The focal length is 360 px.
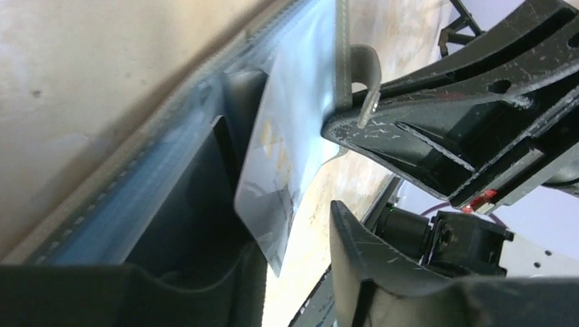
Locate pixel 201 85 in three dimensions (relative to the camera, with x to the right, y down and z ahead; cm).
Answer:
(-2.3, -2.0, 9.3)

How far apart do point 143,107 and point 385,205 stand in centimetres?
42.5

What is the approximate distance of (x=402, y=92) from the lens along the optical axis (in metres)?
0.172

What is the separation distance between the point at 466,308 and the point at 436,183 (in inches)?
6.33

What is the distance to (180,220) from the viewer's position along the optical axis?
96 mm

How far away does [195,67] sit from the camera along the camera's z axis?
9.6 centimetres

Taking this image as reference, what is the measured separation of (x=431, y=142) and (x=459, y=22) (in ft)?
1.158

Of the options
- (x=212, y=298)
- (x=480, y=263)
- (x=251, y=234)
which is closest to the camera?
(x=212, y=298)

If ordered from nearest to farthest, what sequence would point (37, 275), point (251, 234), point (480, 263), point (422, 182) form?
point (37, 275)
point (251, 234)
point (422, 182)
point (480, 263)

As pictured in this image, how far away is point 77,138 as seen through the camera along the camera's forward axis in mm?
73

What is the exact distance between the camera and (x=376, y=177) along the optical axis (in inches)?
16.13

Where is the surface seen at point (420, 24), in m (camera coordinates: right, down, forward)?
(0.135, -0.143, 0.360)

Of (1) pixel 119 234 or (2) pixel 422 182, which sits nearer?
(1) pixel 119 234

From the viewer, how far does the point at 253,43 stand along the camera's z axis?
10.8cm

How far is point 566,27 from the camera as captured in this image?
5.72 inches

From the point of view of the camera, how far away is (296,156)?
0.502 feet

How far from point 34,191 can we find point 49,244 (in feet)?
0.035

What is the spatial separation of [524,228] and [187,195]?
75.6 cm

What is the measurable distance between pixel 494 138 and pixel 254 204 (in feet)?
0.419

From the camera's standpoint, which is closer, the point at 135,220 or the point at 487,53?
the point at 135,220

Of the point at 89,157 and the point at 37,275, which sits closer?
the point at 37,275

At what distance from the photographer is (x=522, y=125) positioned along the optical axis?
0.159 m

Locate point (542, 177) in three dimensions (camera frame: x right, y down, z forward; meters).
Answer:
(0.123, 0.007, 0.167)
